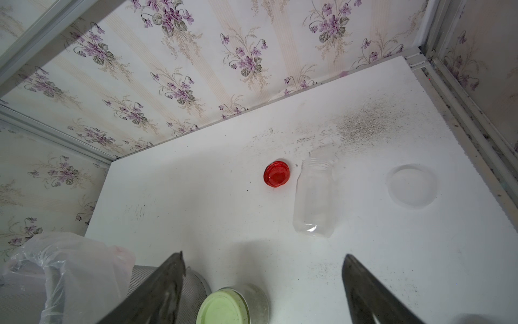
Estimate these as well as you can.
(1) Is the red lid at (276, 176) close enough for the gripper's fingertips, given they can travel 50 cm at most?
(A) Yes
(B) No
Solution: A
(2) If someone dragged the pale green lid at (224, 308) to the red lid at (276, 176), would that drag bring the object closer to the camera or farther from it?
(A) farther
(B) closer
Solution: A
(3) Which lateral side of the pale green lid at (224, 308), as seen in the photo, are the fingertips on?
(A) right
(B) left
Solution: A
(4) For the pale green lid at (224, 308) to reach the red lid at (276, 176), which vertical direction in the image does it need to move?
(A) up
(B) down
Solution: A
